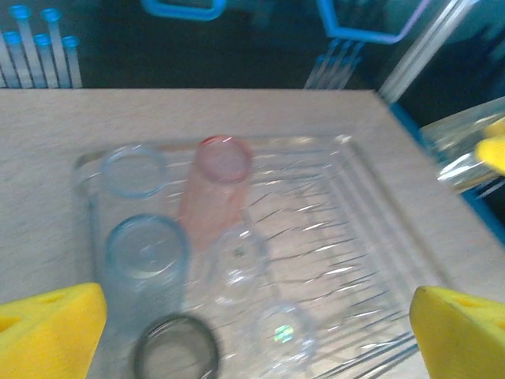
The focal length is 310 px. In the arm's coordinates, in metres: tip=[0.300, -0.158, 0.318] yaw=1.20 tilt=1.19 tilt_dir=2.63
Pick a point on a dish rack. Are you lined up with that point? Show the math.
Dish rack: at (349, 260)
Going straight down, the gripper lands at: (187, 374)
Error right in the image ≈ 0.255 m
Error up in the image ≈ 0.196 m
Image right, in the arm's axes = (cos(yaw), sin(yaw)) = (cos(1.20), sin(1.20)) = (0.362, 0.932)
Image up, in the arm's axes = (-sin(yaw), cos(yaw)) = (-0.932, 0.362)
Move = error right × image right + error up × image up = 0.255 × (0.362, 0.932) + 0.196 × (-0.932, 0.362) = (-0.090, 0.309) m
Goal = tip + move = (0.300, -0.158) + (-0.090, 0.309) = (0.210, 0.151) m
Distance to move = √((-0.090)² + 0.309²) = 0.322 m
Lined up (within 0.02 m)? 0.322 ≥ 0.02, so no
